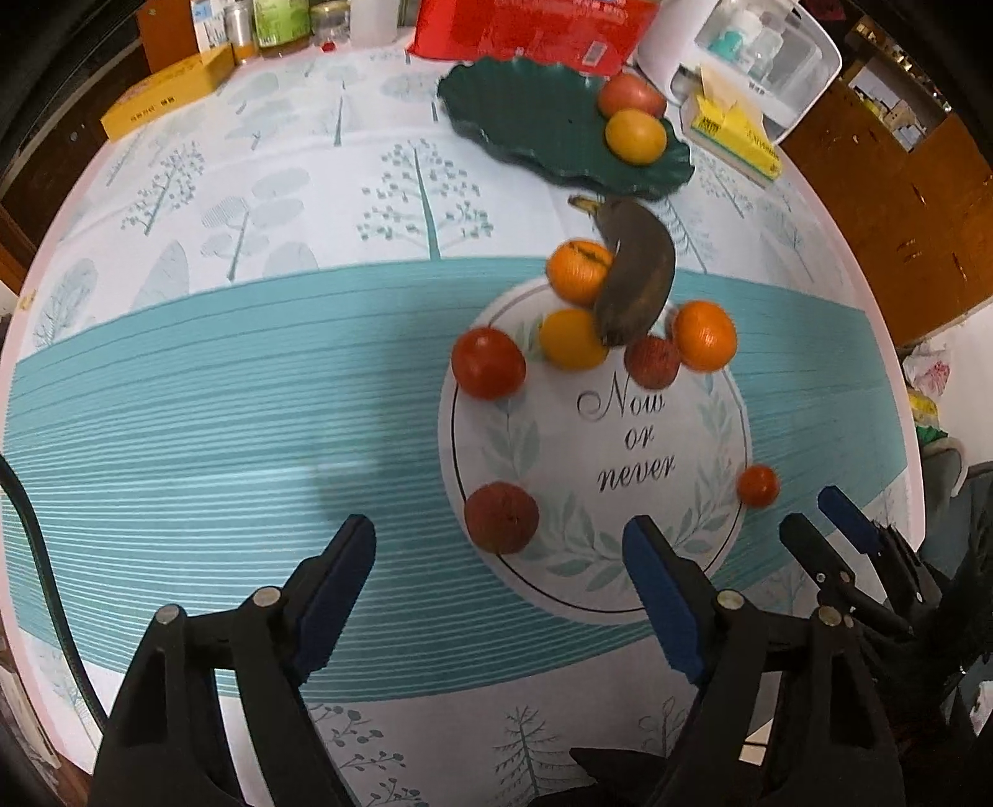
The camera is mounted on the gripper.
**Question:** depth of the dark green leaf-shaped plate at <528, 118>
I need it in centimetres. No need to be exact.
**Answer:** 26 centimetres.

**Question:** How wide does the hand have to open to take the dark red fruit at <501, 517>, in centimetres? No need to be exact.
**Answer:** 3 centimetres.

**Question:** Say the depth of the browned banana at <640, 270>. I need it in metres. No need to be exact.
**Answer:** 0.16 metres.

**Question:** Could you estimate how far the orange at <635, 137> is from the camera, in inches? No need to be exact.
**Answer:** 9 inches.

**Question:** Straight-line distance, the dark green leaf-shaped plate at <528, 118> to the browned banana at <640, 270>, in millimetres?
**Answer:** 224 millimetres.

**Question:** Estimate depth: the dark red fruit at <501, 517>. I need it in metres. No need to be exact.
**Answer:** 0.15 metres.

